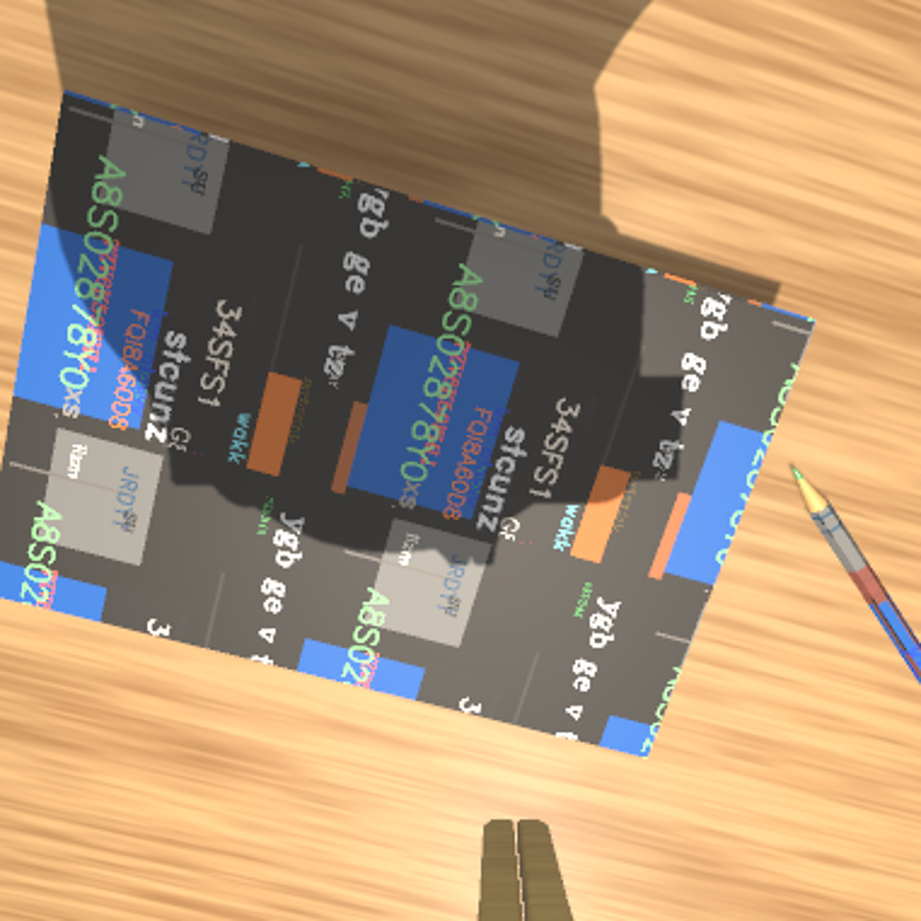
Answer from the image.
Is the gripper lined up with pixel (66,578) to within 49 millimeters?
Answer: no
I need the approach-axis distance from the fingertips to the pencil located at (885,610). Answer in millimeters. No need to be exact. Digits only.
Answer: 120
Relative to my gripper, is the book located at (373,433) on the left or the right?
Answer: left
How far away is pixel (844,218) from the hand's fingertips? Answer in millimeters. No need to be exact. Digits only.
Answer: 198
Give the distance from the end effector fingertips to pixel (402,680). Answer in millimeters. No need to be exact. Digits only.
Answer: 98
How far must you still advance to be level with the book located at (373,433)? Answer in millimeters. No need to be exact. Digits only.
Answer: 92
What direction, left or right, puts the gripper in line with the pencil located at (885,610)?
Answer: right
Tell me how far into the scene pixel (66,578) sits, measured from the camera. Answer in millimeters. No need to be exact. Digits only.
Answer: 226
